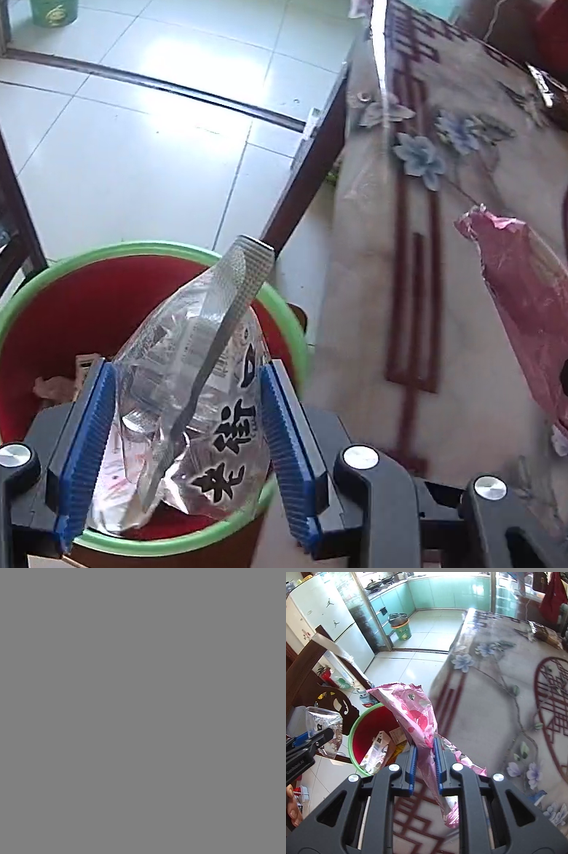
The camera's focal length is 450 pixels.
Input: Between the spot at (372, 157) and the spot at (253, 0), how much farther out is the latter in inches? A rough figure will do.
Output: 58
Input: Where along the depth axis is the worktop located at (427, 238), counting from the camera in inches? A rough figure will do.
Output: 13
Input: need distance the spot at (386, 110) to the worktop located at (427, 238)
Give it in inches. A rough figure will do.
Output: 6
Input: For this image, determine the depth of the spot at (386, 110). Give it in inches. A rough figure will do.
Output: 16
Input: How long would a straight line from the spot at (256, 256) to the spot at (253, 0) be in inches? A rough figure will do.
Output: 87
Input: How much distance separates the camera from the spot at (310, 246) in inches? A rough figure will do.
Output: 49
